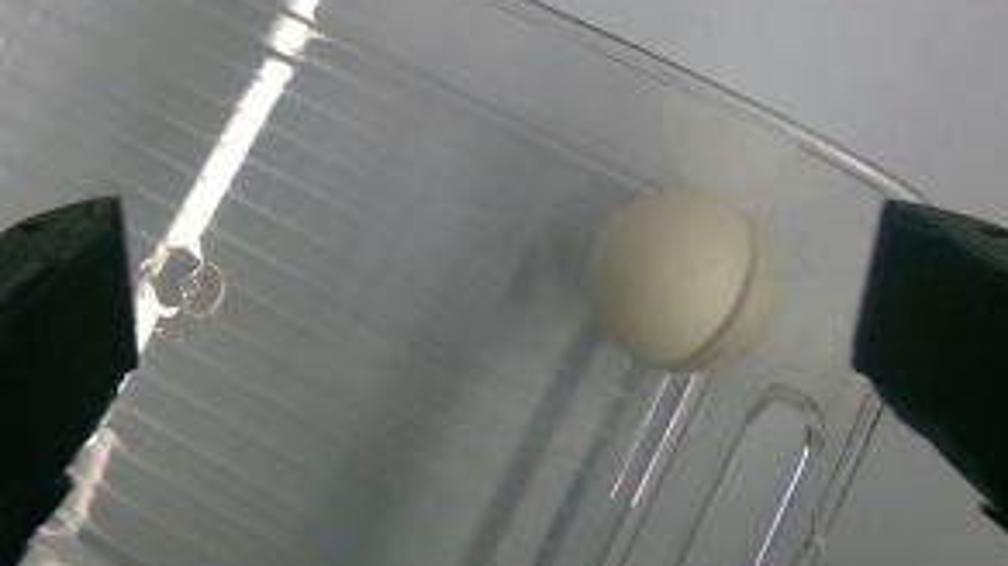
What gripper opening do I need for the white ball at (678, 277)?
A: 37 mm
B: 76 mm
A
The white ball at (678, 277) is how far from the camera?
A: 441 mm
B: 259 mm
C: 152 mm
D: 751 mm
C
